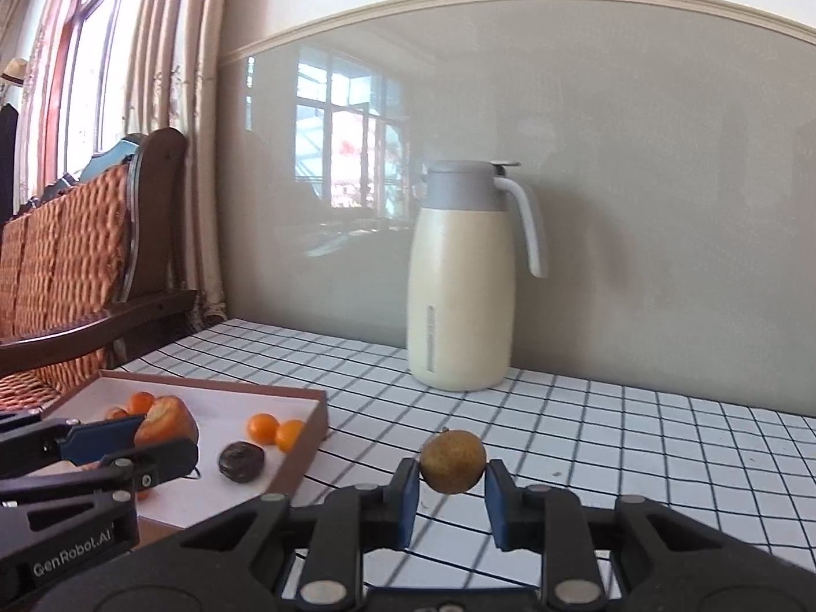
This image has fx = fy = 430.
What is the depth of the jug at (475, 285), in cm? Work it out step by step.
Real size ≈ 27.4 cm
Opposite edges: (470, 389), (483, 161)
Size in pixels = √((483 − 470)² + (389 − 161)²) = 228 px
Distance from the camera = focal length × real size ÷ size in pixels = 430 × 27.4 ÷ 228 = 51.7 cm
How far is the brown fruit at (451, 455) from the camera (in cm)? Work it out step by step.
Real size ≈ 2.2 cm
Opposite edges: (450, 430), (454, 493)
Size in pixels = √((454 − 450)² + (493 − 430)²) = 63 px
Distance from the camera = focal length × real size ÷ size in pixels = 430 × 2.2 ÷ 63 = 15.0 cm
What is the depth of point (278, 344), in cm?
67.2
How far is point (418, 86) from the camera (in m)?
0.556
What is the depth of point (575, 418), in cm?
48.4
